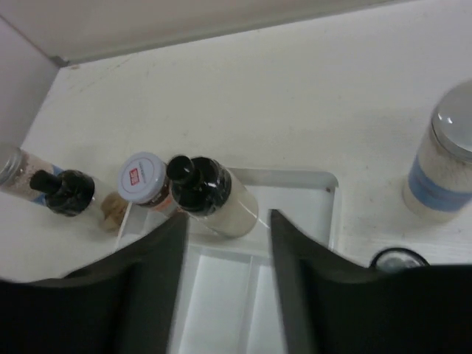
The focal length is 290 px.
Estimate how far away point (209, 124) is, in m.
0.458
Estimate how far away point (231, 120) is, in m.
0.445
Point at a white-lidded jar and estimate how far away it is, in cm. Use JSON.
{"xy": [143, 181], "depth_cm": 32.7}
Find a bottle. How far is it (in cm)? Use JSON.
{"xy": [205, 189], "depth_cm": 27.2}
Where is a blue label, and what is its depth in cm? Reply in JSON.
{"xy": [438, 198], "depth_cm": 24.4}
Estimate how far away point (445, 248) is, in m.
0.283
